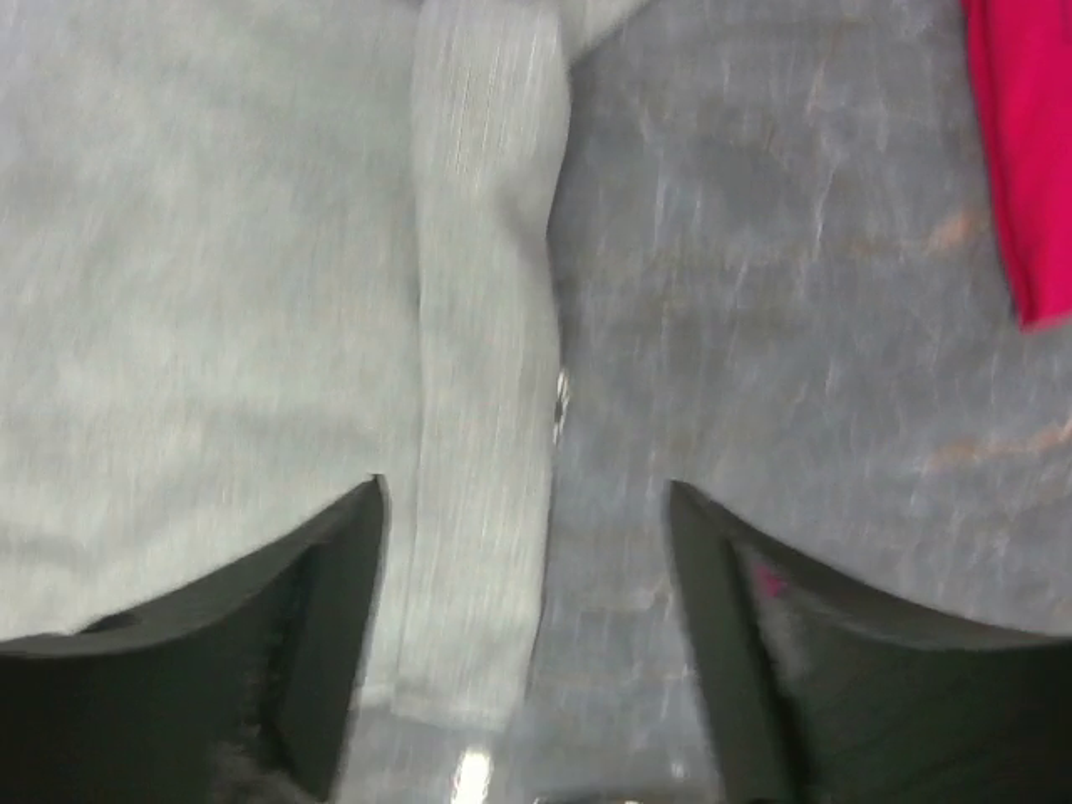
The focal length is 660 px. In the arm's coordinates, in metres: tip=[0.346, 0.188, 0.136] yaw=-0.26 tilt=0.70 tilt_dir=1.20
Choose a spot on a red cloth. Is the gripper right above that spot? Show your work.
Red cloth: pixel (1017, 37)
Spot straight below the gripper: (498, 404)
Gap right in the picture ≈ 0.197 m
Gap up in the picture ≈ 0.140 m
Picture right, in the arm's axes = (cos(yaw), sin(yaw)) = (cos(-0.26), sin(-0.26)) = (0.966, -0.257)
Picture up, in the arm's axes = (-sin(yaw), cos(yaw)) = (0.257, 0.966)
Move = gap right · picture right + gap up · picture up = 0.197 · (0.966, -0.257) + 0.140 · (0.257, 0.966) = (0.226, 0.085) m
Target = tip + move = (0.346, 0.188) + (0.226, 0.085) = (0.572, 0.273) m
Length of the move = √(0.226² + 0.085²) = 0.241 m
Lined up (within 0.02 m)? 0.241 ≥ 0.02, so no
